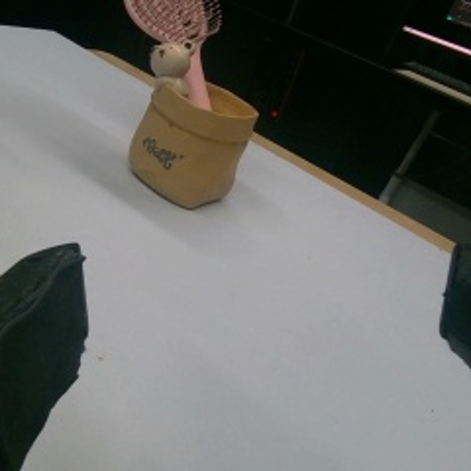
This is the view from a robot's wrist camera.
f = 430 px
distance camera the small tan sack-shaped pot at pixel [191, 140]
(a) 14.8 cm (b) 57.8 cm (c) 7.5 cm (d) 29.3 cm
(d) 29.3 cm
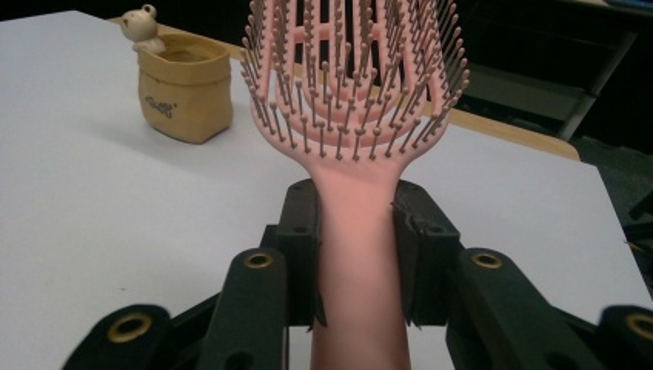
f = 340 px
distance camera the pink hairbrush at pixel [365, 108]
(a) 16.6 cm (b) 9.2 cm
(b) 9.2 cm
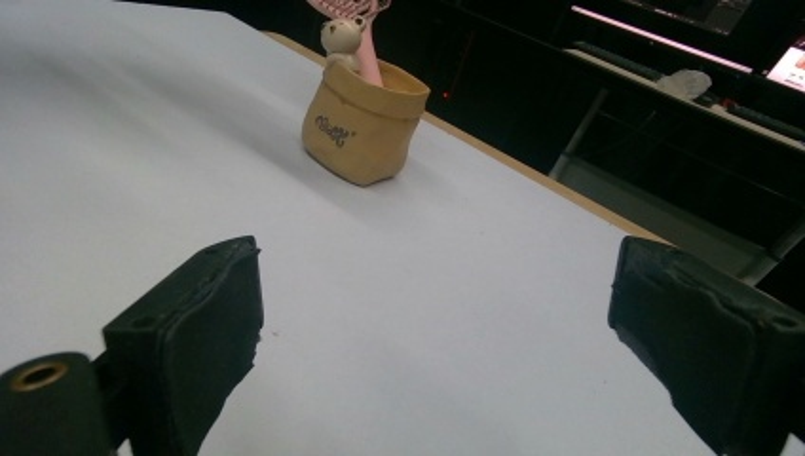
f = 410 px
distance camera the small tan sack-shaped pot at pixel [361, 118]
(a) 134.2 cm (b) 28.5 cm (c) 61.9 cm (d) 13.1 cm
(b) 28.5 cm
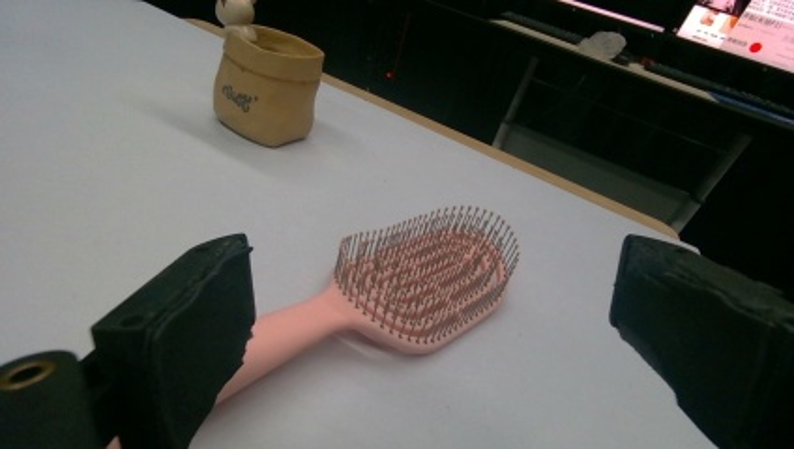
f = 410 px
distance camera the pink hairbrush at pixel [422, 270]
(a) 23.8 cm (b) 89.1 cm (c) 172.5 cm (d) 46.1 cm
(a) 23.8 cm
